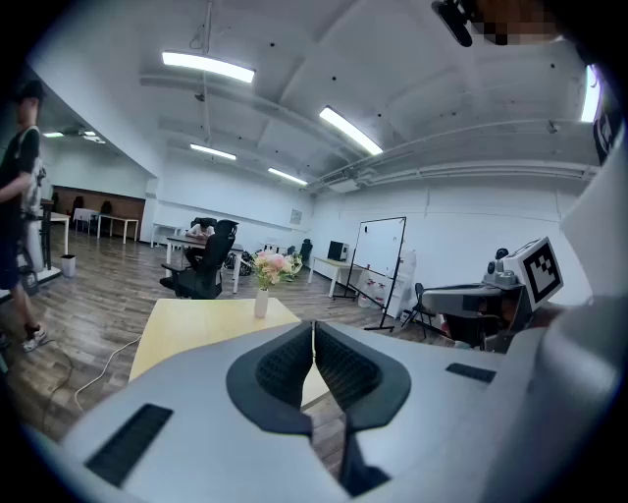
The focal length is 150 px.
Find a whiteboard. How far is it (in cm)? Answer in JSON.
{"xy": [378, 247], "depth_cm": 267.6}
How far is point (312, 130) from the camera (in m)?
2.955
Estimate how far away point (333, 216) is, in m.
5.632
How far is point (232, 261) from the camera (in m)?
3.840
